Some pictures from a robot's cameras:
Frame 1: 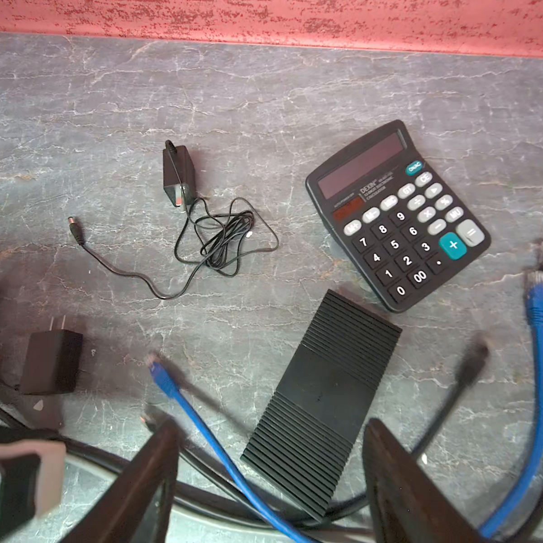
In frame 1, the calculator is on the right.
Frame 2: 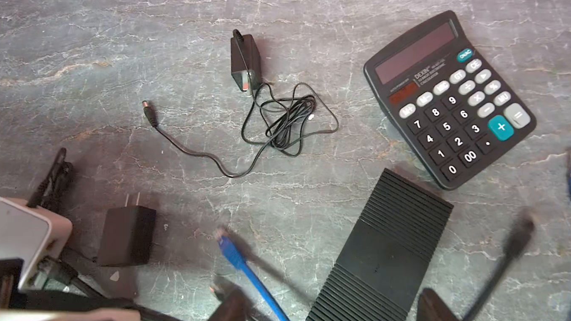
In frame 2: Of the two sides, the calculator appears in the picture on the right.
